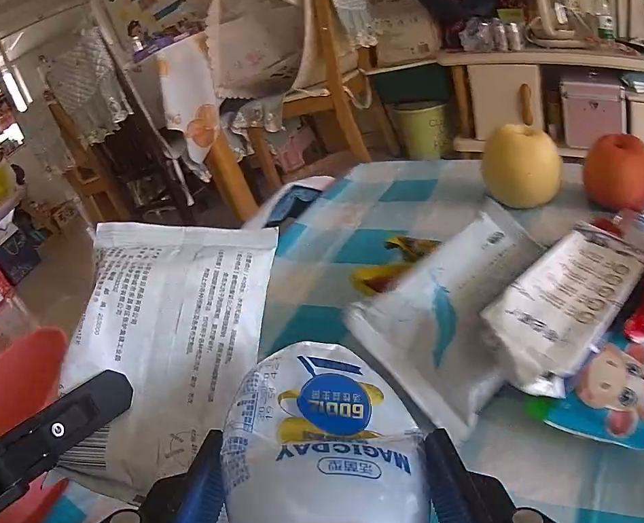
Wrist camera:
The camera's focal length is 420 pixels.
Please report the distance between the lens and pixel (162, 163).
1349mm.
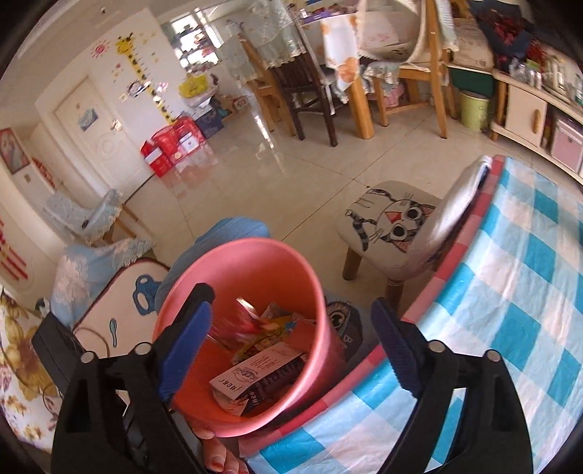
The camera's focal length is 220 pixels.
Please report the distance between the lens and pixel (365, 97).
1020mm.
